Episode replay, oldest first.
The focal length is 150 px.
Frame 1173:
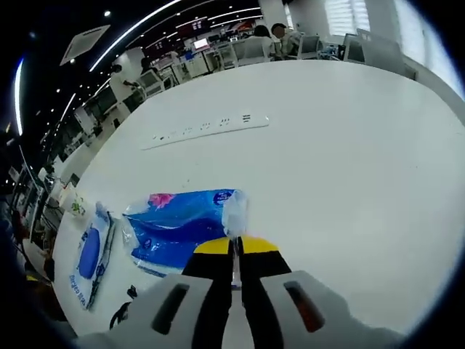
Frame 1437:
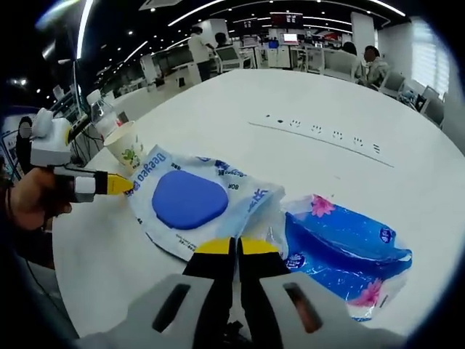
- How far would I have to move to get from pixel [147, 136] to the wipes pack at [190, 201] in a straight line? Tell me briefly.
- About 11.3 inches, straight-line.
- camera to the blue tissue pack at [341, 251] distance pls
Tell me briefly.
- Somewhere near 3.4 inches.
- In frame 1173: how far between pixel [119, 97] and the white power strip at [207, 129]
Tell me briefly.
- About 141.5 inches apart.
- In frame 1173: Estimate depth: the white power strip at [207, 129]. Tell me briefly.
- The camera is 11.3 inches from the white power strip at [207, 129].
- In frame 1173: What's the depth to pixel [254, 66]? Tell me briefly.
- 23.8 inches.
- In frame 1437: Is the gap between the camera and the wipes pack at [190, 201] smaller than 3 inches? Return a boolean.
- False
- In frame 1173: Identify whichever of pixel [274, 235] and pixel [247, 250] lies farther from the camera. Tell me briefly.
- Pixel [274, 235] sits farther back.
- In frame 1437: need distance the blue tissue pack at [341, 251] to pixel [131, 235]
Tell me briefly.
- About 9.1 inches, straight-line.
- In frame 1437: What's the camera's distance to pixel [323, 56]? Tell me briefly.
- The depth is 48.5 inches.
